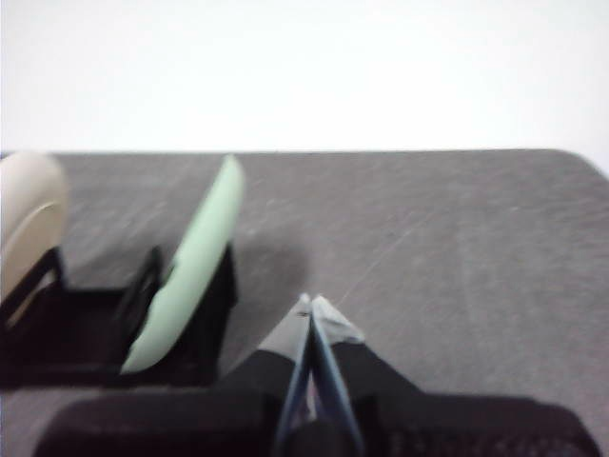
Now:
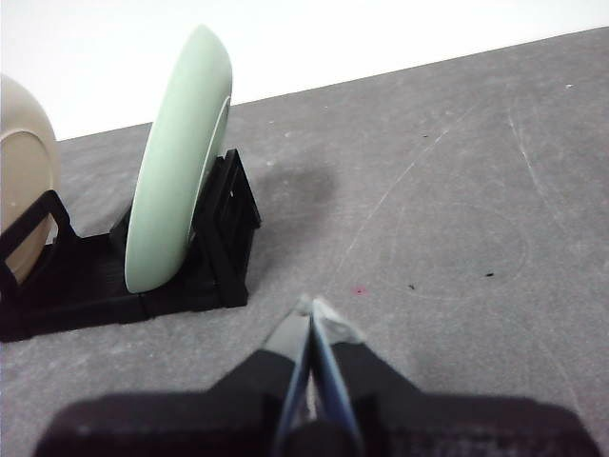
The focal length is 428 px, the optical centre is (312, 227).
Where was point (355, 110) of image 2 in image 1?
[333, 189]
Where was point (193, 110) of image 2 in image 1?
[211, 246]
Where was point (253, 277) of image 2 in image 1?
[225, 361]
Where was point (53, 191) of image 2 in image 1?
[55, 247]
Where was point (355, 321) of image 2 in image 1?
hidden
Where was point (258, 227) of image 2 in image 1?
[234, 304]
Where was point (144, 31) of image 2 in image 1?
[150, 73]
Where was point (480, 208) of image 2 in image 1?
[424, 324]
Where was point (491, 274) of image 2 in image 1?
hidden
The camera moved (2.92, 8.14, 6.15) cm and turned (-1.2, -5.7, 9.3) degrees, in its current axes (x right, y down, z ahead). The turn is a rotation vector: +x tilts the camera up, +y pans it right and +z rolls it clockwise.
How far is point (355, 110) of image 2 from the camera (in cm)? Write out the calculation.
Same point in image 1: (333, 189)
Lens distortion: small
Corrected for the turn = (333, 189) rotated by (1.2, 5.7, -9.3) degrees = (369, 173)
Disparity in y = 173 − 110 = 63 px
Pixels from centre = 173 − 227 = -54 px
Depth = (focal length × move down − pixels from centre × move ahead) ÷ disparity = (428 × 8.14 − (-54) × 6.15) ÷ 63 = (3483.92 − (-332.1)) ÷ 63 = 3816.02 ÷ 63 = 60.6 cm
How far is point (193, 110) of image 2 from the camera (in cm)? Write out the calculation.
Same point in image 1: (211, 246)
Lens distortion: small
Corrected for the turn = (211, 246) rotated by (1.2, 5.7, -9.3) degrees = (259, 249)
Disparity in y = 249 − 110 = 139 px
Pixels from centre = 249 − 227 = 22 px
Depth = (focal length × move down − pixels from centre × move ahead) ÷ disparity = (428 × 8.14 − 22 × 6.15) ÷ 139 = (3483.92 − 135.3) ÷ 139 = 3348.62 ÷ 139 = 24.1 cm
